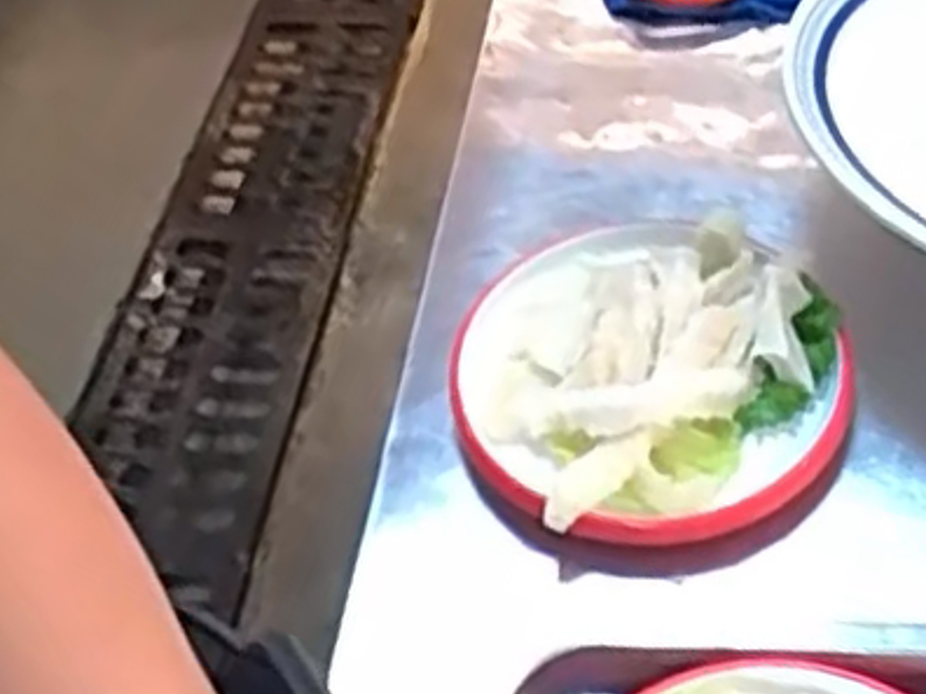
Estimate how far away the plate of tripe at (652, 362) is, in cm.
59.3
